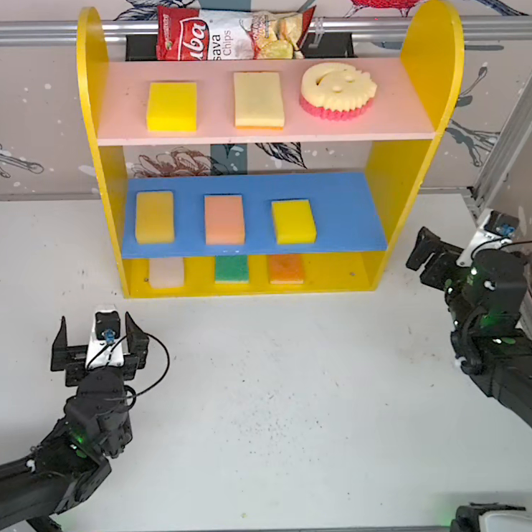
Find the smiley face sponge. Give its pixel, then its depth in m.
(334, 92), 0.754 m
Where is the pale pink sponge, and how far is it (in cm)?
(165, 272), 104.8 cm
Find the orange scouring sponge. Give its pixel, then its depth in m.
(285, 269), 1.062 m
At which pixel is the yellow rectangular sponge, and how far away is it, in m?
(155, 211), 0.981 m
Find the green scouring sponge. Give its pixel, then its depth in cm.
(230, 269), 106.7 cm
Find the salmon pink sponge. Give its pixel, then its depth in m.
(224, 215), 0.971 m
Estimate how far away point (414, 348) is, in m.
0.982
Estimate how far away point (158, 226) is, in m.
0.956
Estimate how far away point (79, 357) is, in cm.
72.7
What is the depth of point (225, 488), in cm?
82.4
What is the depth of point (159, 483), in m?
0.827
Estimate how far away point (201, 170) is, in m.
1.227
